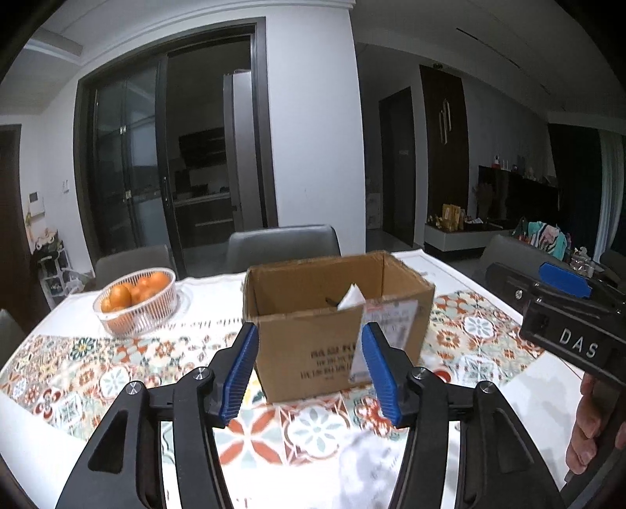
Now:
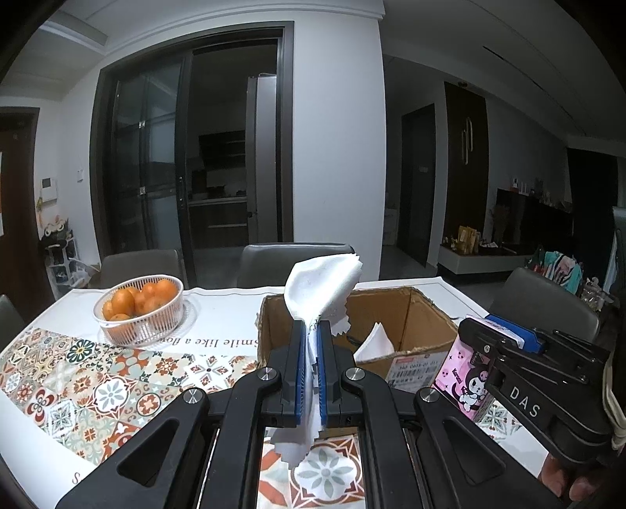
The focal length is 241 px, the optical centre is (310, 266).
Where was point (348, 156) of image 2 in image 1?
[325, 144]
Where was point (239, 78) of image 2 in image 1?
[214, 77]
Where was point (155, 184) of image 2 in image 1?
[140, 188]
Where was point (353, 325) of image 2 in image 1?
[331, 288]
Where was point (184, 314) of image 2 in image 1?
[178, 302]
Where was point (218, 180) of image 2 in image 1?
[200, 178]
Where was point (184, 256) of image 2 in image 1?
[173, 254]
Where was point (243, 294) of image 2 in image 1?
[231, 279]
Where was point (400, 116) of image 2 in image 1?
[377, 101]
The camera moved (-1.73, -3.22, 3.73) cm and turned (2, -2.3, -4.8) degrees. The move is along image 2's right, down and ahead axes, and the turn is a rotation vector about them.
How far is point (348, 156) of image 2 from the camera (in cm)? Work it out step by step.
Match in image 1: (325, 144)
Lens distortion: too large to triangulate
Estimated depth ≈ 134.8 cm
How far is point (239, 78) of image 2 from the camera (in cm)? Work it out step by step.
Match in image 1: (214, 77)
Lens distortion: too large to triangulate
Estimated depth ≈ 234.9 cm
